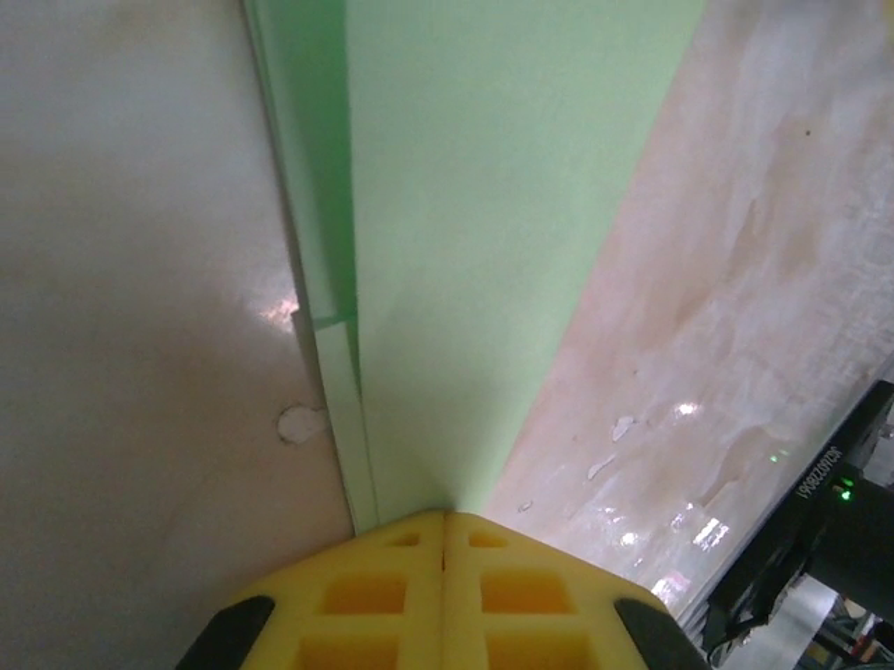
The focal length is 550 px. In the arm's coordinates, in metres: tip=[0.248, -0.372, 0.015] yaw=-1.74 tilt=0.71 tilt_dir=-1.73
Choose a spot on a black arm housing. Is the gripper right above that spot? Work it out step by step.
Black arm housing: pixel (824, 482)
Going straight down, the gripper lands at: (436, 534)
Error right in the picture ≈ 0.264 m
Error up in the picture ≈ -0.125 m (measured parallel to the ground, though from here the point appears above the landing spot)
Picture right, in the arm's axes = (cos(yaw), sin(yaw)) = (cos(-1.74), sin(-1.74)) = (-0.168, -0.986)
Picture up, in the arm's axes = (-sin(yaw), cos(yaw)) = (0.986, -0.168)
Move = error right · picture right + error up · picture up = 0.264 · (-0.168, -0.986) + (-0.125) · (0.986, -0.168) = (-0.168, -0.239) m
New position = tip + move = (0.248, -0.372) + (-0.168, -0.239) = (0.080, -0.611) m
Distance to move = √((-0.168)² + (-0.239)²) = 0.292 m
Lined up (within 0.02 m)? 0.292 ≥ 0.02, so no
